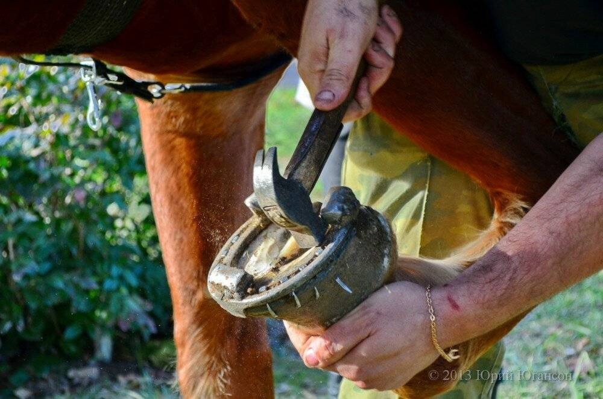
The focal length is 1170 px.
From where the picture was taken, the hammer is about 93.6 cm away.
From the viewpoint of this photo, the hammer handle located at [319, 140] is 95.4 cm away.
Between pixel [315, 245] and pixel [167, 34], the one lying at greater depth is pixel [167, 34].
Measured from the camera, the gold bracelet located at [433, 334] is 96.2 cm away.
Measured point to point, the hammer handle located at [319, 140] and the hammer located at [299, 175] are 3.8 cm apart.
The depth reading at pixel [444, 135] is 110.8 cm.
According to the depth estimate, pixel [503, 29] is 109.8 cm from the camera.
